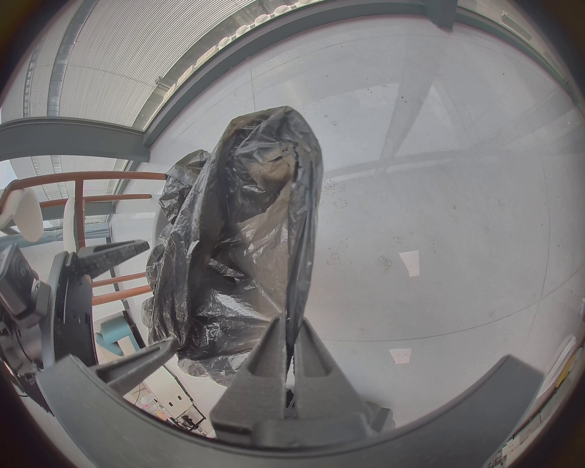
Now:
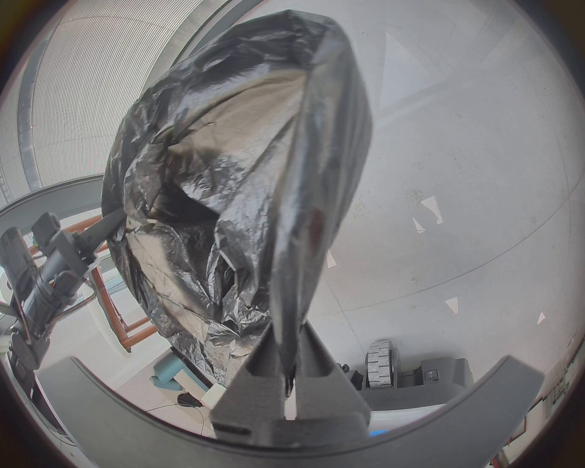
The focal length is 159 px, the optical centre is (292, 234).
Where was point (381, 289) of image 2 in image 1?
[331, 329]
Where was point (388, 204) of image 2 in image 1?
[359, 263]
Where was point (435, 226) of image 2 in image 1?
[394, 293]
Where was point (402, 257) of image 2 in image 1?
[356, 309]
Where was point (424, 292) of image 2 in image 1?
[368, 343]
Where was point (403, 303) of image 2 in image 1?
[347, 346]
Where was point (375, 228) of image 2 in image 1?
[341, 278]
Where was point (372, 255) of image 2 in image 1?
[332, 298]
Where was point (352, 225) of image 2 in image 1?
[323, 268]
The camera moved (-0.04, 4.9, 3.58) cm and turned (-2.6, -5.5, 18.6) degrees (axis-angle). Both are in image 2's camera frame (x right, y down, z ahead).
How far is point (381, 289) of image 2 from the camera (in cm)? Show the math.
In image 1: (331, 329)
Lens distortion: too large to triangulate
Depth ≈ 32.3 cm
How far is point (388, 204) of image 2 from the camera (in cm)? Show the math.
In image 1: (359, 263)
Lens distortion: too large to triangulate
Depth ≈ 27.0 cm
